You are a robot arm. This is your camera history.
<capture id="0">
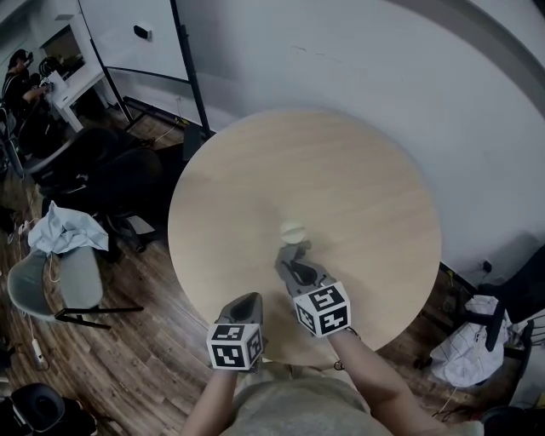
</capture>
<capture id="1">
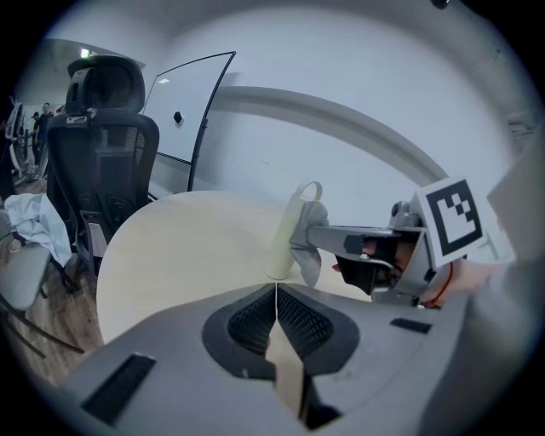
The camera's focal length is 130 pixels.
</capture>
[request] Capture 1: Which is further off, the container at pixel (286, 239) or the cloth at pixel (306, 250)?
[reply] the container
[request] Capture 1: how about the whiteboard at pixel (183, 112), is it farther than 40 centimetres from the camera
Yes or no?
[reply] yes
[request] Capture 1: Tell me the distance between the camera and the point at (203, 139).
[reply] about 101 centimetres
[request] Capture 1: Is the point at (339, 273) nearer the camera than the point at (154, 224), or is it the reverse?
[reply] the point at (154, 224)
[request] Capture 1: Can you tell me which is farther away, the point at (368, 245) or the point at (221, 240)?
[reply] the point at (221, 240)
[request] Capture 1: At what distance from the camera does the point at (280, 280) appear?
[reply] about 26 centimetres
